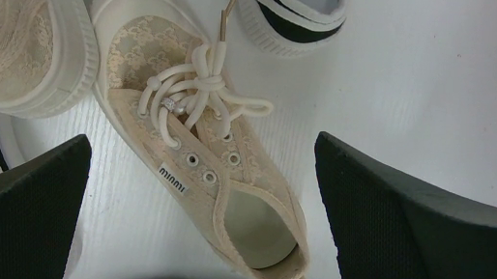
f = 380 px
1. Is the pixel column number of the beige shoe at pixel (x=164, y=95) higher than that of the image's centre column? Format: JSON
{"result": "no"}
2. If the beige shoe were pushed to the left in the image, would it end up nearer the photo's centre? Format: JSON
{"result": "no"}
